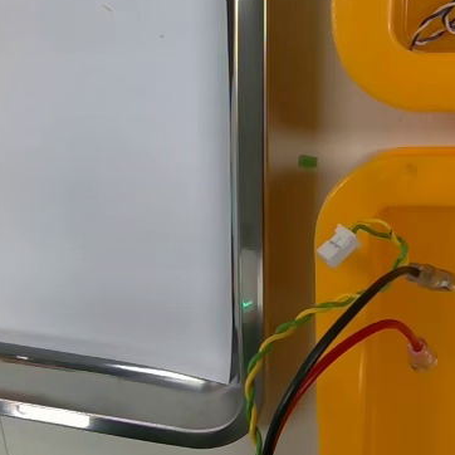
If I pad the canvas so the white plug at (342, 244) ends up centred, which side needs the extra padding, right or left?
Right
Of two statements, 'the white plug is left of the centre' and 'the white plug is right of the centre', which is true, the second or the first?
The second
